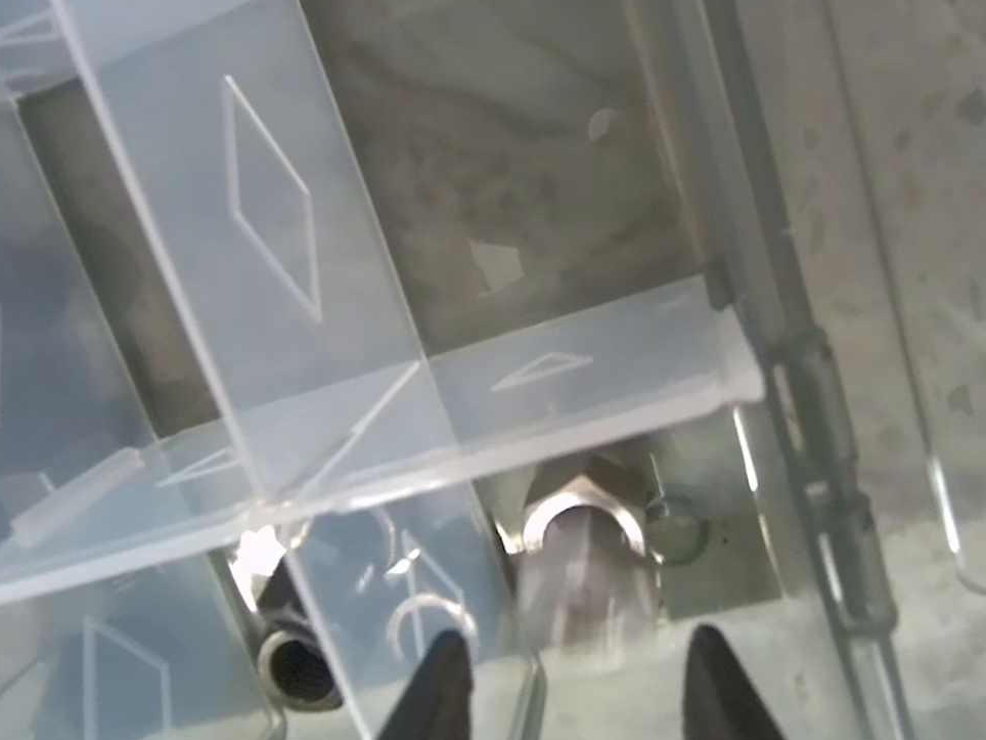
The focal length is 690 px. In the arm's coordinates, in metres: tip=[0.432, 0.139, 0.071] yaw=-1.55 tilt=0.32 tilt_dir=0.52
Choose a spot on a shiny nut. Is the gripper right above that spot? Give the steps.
Shiny nut: at (580, 521)
Spot straight below the gripper: (605, 508)
Gap right in the picture ≈ -0.005 m
Gap up in the picture ≈ -0.003 m
Picture right, in the arm's axes = (cos(yaw), sin(yaw)) = (cos(-1.55), sin(-1.55)) = (0.021, -1.000)
Picture up, in the arm's axes = (-sin(yaw), cos(yaw)) = (1.000, 0.021)
Move = gap right · picture right + gap up · picture up = -0.005 · (0.021, -1.000) + (-0.003) · (1.000, 0.021) = (-0.003, 0.005) m
New position = tip + move = (0.432, 0.139) + (-0.003, 0.005) = (0.429, 0.144) m
Distance to move = √((-0.003)² + 0.005²) = 0.006 m
Lined up (within 0.02 m)? 0.006 < 0.02, so yes
